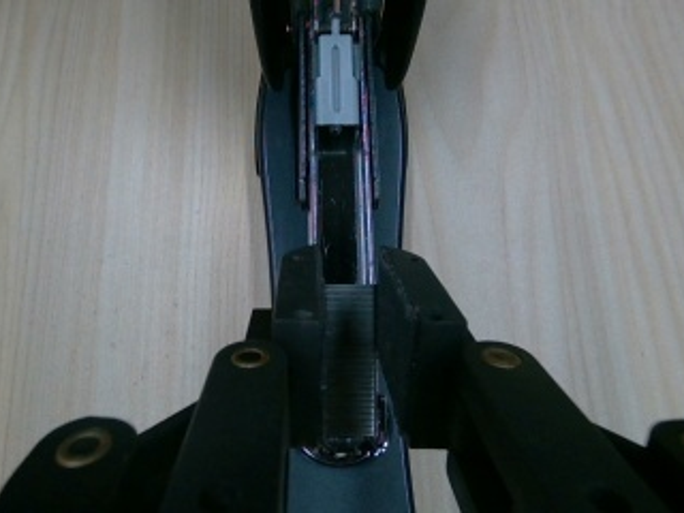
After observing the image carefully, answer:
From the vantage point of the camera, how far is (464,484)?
6.9 centimetres

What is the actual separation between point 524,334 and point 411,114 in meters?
0.090

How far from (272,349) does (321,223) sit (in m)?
0.056

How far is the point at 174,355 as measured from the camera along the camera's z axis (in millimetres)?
153

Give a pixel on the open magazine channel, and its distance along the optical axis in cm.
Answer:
(338, 204), 12.3 cm

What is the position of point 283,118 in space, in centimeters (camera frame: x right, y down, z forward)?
(-2.0, -4.7, 15.9)

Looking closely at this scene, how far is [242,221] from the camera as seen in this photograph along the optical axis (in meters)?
0.165

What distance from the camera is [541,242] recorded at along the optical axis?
0.171m

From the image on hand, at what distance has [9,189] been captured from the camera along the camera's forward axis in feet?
0.533

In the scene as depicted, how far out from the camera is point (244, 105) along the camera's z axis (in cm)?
17.6

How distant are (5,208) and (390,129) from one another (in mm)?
141

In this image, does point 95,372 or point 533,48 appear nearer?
point 95,372

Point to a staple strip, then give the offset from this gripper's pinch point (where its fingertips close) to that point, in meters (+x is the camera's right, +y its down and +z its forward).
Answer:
(349, 375), offset (0.001, 0.020, -0.008)

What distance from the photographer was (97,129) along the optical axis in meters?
0.170

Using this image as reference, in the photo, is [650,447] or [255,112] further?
[255,112]

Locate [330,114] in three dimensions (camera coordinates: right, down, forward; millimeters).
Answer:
(-4, -40, 132)

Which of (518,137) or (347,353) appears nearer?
(347,353)

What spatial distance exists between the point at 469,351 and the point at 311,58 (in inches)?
4.00

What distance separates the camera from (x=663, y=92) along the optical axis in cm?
18.8
